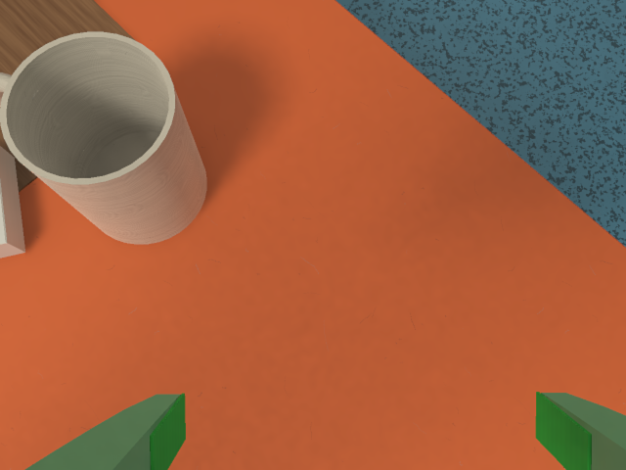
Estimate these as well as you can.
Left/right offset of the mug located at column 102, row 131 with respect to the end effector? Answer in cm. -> 15.1 centimetres left
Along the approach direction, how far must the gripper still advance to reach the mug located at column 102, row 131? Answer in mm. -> 213 millimetres
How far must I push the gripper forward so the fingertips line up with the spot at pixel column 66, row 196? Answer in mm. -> 135 millimetres
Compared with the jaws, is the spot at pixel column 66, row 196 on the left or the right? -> left
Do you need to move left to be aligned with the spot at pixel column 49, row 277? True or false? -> true
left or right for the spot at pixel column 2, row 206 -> left
